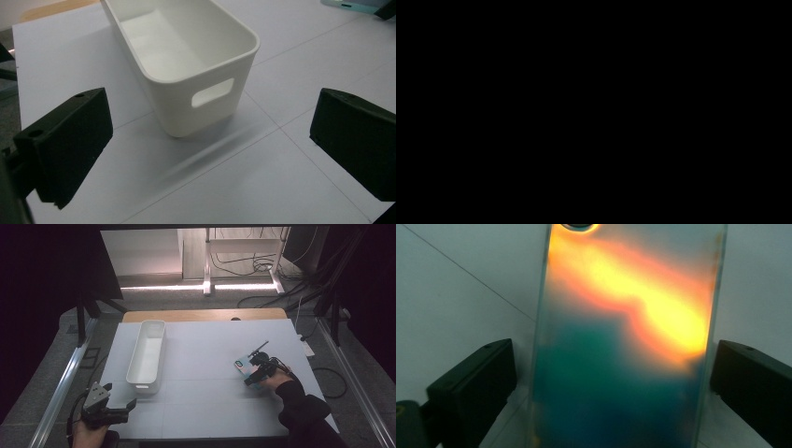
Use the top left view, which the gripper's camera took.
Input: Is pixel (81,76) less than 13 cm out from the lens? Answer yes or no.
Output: no
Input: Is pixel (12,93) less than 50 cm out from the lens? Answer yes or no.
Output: no
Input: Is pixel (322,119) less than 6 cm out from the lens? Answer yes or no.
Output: no
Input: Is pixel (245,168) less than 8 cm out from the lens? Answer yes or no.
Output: no
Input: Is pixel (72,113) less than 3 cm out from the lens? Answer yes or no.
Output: no
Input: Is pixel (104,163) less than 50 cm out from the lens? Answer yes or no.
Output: yes
